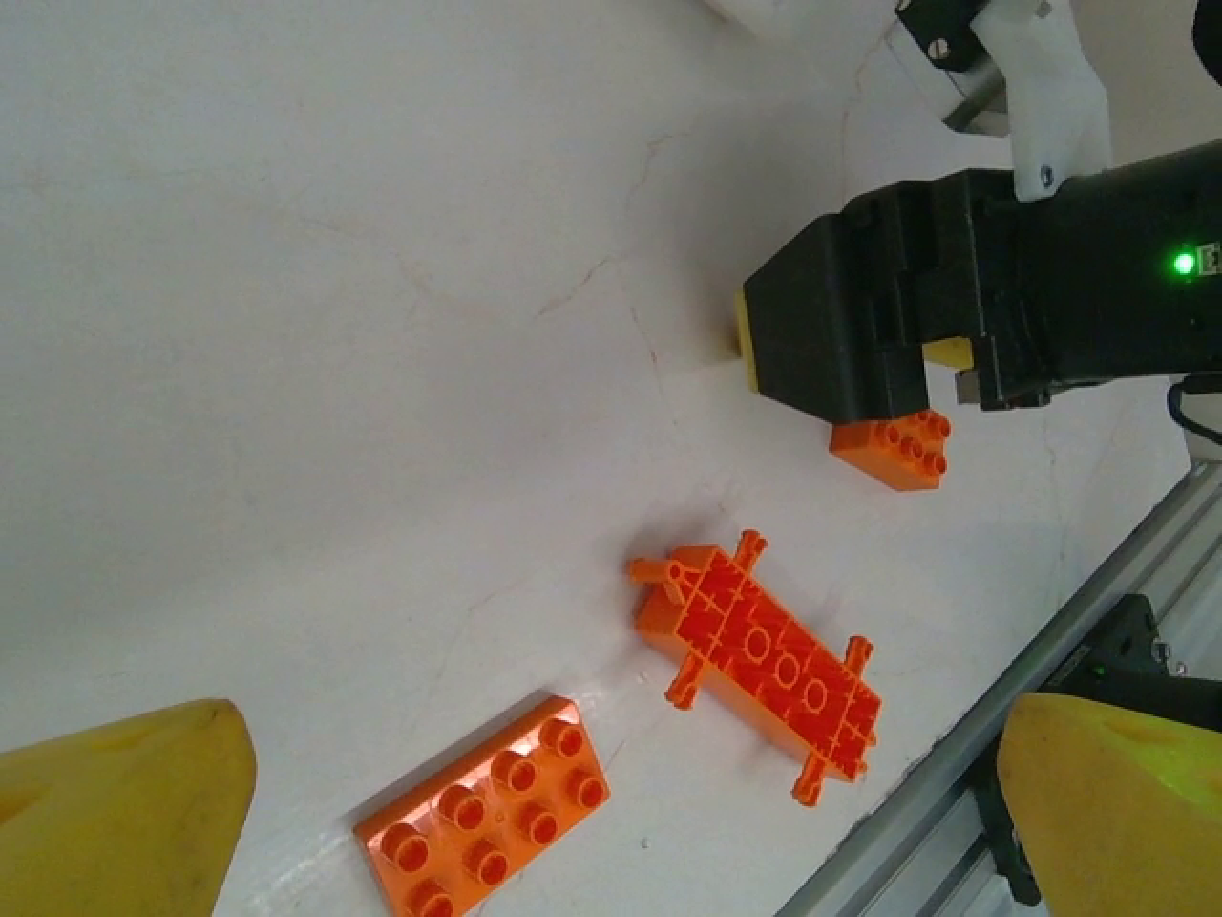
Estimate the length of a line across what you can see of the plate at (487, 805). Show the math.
True size ≈ 3.3 cm
Opposite edges: (452, 763), (523, 867)
Size in pixels = √((523 - 452)² + (867 - 763)²) = 126 px
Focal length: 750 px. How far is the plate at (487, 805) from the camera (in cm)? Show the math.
Distance = focal length · true size / size in pixels = 750 · 3.3 / 126 = 19.6 cm
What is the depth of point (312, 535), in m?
0.18
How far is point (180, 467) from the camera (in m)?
0.17
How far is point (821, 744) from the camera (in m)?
0.25
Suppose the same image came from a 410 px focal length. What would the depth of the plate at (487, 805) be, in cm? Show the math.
Distance = focal length · true size / size in pixels = 410 · 3.3 / 126 = 10.7 cm
